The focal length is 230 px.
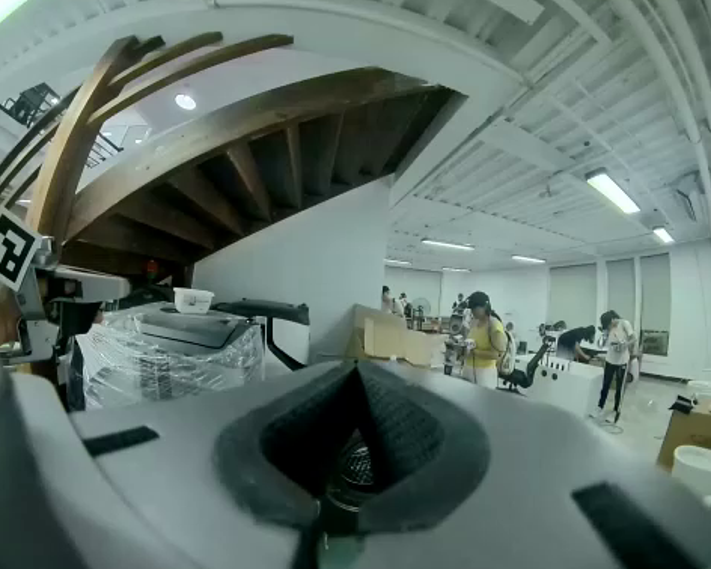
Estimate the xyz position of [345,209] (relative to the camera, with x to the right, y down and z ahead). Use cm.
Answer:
(-9.4, -70.6, 206.2)

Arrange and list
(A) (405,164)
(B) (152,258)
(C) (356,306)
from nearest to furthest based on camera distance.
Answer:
(B) (152,258)
(A) (405,164)
(C) (356,306)

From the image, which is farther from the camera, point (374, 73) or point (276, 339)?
point (276, 339)

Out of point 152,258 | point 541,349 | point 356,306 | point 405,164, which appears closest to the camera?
point 152,258

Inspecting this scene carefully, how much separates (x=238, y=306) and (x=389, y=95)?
59.88 inches

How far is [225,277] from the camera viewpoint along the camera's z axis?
6.036 ft

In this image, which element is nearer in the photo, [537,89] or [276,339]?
[537,89]

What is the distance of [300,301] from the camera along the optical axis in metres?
2.024

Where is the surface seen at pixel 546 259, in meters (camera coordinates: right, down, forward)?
(4.248, -0.428, 4.152)

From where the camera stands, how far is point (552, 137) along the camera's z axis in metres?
1.234

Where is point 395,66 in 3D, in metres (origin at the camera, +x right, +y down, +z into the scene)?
(0.195, -1.029, 0.778)

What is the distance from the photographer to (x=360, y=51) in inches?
27.87

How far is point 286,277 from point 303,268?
16.9 centimetres

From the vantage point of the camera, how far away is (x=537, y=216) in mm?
2768

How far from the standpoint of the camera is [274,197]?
1.680 m

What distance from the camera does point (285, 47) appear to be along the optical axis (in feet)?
2.225

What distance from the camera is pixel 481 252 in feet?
14.886

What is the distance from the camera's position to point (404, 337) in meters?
1.616

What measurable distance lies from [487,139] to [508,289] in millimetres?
5408

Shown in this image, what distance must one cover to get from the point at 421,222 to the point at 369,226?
1.967 m

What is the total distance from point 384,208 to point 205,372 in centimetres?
203.7

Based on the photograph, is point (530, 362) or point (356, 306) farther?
point (530, 362)

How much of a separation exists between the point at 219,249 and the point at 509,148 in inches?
97.14
